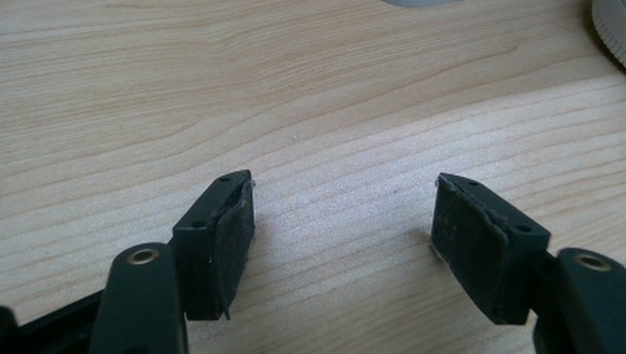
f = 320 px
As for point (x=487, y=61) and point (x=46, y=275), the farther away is point (x=487, y=61).
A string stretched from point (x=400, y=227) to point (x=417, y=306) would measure 1 in.
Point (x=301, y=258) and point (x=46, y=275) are 3 in apart.
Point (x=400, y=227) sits 4 in from the camera.
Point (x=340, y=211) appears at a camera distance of 4 in.
